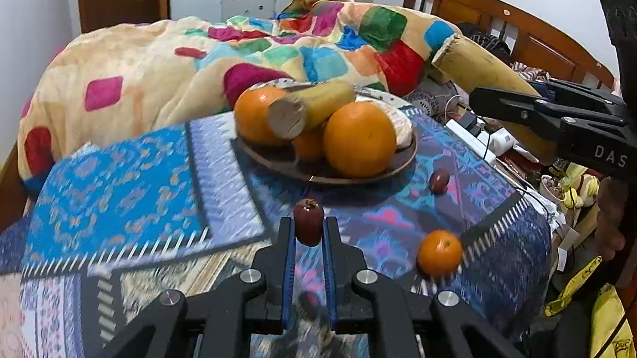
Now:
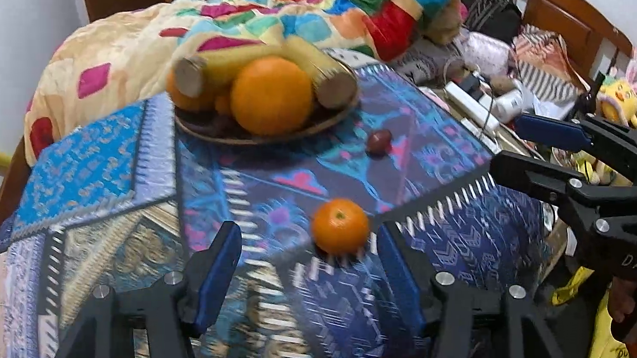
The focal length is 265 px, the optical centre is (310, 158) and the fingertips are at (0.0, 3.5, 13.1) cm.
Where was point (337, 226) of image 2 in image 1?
[443, 252]
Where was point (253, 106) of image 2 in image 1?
[354, 149]
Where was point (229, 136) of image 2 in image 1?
[316, 174]
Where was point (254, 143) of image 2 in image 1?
[350, 183]
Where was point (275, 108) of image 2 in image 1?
[375, 151]
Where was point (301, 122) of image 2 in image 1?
[388, 164]
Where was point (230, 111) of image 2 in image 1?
[322, 151]
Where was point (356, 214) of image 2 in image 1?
[455, 242]
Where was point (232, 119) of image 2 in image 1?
[321, 159]
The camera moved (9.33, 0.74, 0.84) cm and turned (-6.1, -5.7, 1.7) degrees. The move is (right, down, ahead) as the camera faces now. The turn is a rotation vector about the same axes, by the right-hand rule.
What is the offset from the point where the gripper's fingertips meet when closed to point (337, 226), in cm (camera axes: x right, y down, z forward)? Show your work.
Match in image 1: (443, 252)
Lens distortion: too large to triangulate
Depth by eye ≈ 14.1 cm
Right of the camera = (x - centre x) * depth / focal length = (337 - 310) * 14.1 / 265 = 1.4 cm
Down from the camera = (y - centre y) * depth / focal length = (226 - 158) * 14.1 / 265 = 3.6 cm
From the fingertips = (right, down, depth) - fingertips = (1.4, 3.6, 14.1) - (0.0, 3.5, 13.1) = (1.4, 0.1, 1.0) cm
Is that point where the fingertips would close? maybe
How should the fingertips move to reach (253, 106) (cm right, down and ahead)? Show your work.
Match in image 1: (354, 149)
Lens distortion: small
Corrected for the turn = (354, 149) rotated by (6.1, 5.7, -1.7) degrees = (382, 118)
Parallax in x = 382 - 253 = 129 px
Pixels from centre = 382 - 310 = 72 px
Depth = (focal length * move right - pixels from centre * move ahead) / parallax = (265 * 9.33 - 72 * 0.84) / 129 = (2472.45 - 60.48) / 129 = 2411.97 / 129 = 18.7 cm
Right of the camera = (x - centre x) * depth / focal length = (253 - 310) * 18.7 / 265 = -4.0 cm
Down from the camera = (y - centre y) * depth / focal length = (106 - 158) * 18.7 / 265 = -3.7 cm
From the fingertips = (right, down, depth) - fingertips = (-4.0, -3.7, 18.7) - (0.0, 3.5, 13.1) = (-4.0, -7.2, 5.6) cm
Is that point where the fingertips would close? no
